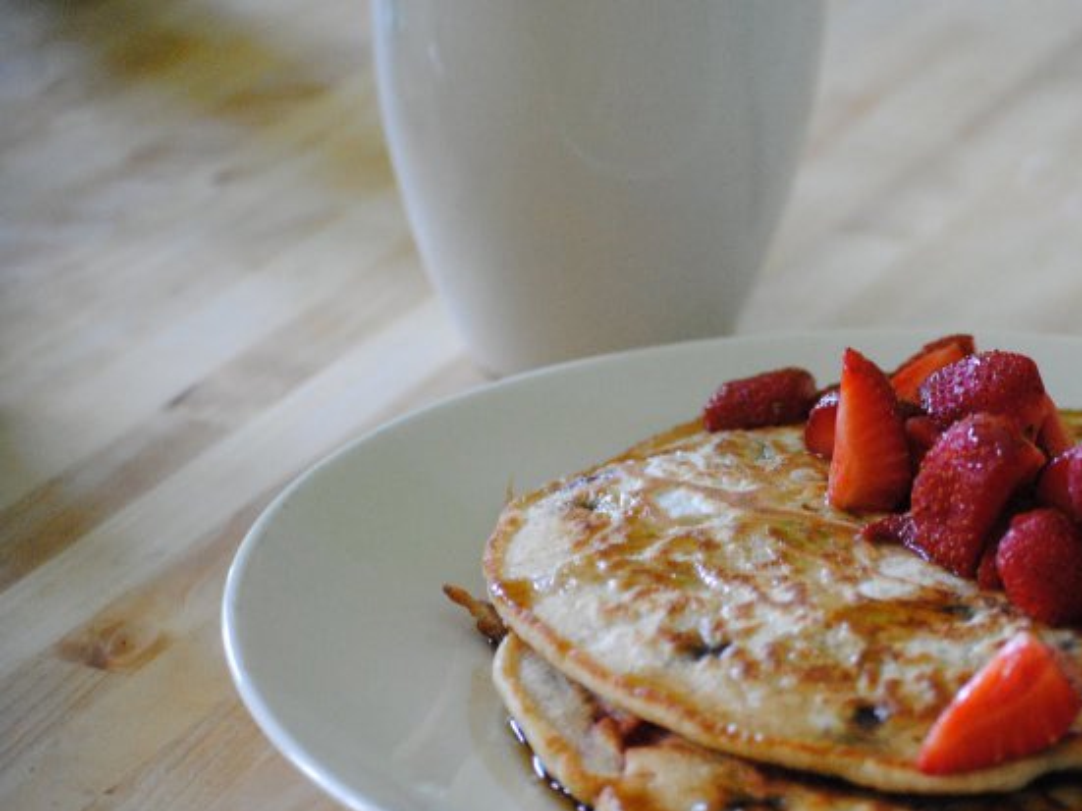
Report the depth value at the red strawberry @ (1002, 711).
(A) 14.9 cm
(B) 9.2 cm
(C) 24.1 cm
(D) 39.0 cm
D

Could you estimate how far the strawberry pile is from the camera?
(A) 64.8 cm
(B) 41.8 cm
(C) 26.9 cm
B

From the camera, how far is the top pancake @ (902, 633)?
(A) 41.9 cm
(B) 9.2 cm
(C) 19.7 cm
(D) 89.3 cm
A

